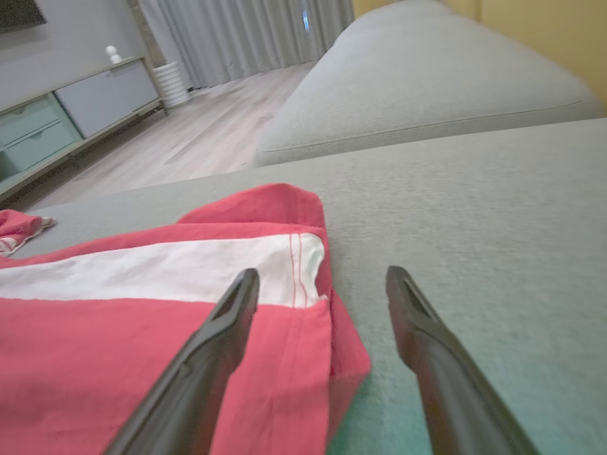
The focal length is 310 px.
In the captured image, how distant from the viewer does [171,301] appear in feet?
0.50

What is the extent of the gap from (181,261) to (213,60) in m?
4.03

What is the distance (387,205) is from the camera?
0.23 m

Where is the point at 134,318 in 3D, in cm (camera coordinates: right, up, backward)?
(-8.1, -4.3, -14.8)

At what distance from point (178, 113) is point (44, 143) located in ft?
3.96

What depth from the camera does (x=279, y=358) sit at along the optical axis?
0.405ft

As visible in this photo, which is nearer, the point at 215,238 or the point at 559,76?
the point at 215,238

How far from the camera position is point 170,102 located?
3.10 meters

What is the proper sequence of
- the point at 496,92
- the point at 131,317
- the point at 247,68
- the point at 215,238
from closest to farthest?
the point at 131,317
the point at 215,238
the point at 496,92
the point at 247,68

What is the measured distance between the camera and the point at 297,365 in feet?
0.40

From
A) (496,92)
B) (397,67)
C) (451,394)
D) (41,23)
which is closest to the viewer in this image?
(451,394)

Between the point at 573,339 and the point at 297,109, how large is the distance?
568mm

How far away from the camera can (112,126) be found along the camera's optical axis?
237.2 centimetres

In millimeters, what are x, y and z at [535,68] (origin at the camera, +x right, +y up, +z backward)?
(374, 258, -495)

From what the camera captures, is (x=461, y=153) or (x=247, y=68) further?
(x=247, y=68)

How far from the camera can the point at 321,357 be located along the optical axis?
0.12m

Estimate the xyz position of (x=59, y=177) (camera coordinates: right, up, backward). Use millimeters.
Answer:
(-1668, 343, -2190)

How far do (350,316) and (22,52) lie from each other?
3014 millimetres

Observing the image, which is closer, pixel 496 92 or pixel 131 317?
pixel 131 317

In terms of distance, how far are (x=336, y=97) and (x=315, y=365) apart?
21.48 inches

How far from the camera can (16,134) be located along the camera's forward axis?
178.9 centimetres

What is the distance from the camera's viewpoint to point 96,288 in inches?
6.51

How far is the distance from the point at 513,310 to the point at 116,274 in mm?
200
